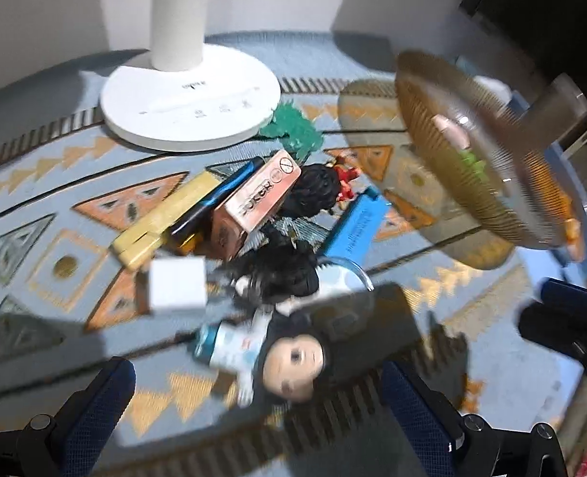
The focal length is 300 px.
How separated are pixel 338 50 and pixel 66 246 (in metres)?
0.393

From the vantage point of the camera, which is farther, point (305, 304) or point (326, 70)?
point (326, 70)

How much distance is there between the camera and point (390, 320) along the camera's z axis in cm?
19.2

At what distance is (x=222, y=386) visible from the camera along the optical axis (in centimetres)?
14.2

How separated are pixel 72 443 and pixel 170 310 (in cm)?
8.9

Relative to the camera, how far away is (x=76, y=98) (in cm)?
20.4

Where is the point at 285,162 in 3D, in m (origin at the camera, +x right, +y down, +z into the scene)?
(-0.004, -0.044, 0.166)

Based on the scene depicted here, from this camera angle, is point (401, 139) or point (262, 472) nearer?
point (262, 472)

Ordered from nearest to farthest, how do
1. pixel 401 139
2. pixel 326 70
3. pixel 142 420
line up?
pixel 142 420 < pixel 401 139 < pixel 326 70

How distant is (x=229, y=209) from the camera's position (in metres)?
0.140

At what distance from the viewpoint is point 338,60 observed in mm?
341

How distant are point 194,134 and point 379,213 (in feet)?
0.477

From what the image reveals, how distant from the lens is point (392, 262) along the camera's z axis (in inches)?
8.43

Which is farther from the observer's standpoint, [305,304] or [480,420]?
[305,304]

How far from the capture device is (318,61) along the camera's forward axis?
1.066ft

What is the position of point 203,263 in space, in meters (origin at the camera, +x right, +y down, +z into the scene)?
(-0.045, 0.012, 0.143)

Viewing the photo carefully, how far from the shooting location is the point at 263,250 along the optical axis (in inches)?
6.31

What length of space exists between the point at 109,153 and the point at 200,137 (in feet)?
0.240

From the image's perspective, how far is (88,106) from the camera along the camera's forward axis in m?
0.202

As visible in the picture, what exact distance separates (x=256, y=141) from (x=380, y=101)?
7.42 inches

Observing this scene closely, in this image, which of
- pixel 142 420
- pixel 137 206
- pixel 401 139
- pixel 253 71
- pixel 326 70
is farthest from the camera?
pixel 326 70

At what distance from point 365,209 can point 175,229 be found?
0.132 metres

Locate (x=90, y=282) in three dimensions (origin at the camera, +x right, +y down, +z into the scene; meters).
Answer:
(-0.120, 0.023, 0.144)
